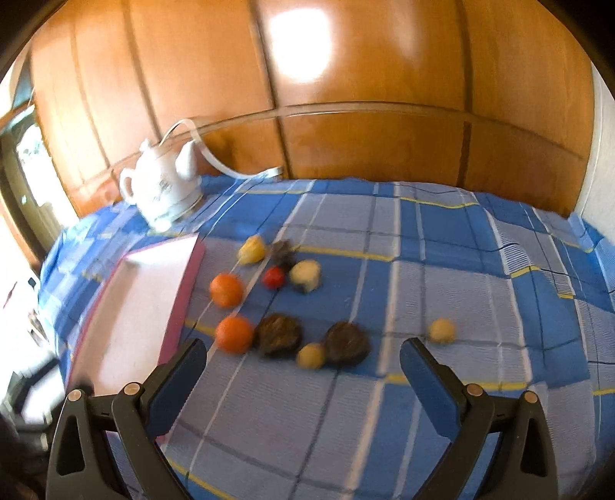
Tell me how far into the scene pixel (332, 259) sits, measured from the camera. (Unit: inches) 12.2in
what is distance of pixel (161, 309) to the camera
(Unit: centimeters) 28.2cm
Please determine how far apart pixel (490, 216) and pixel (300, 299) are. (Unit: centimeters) 33.7cm
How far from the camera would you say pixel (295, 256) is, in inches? 12.8in
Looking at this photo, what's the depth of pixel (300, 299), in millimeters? 273mm
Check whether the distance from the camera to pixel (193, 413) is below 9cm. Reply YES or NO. NO
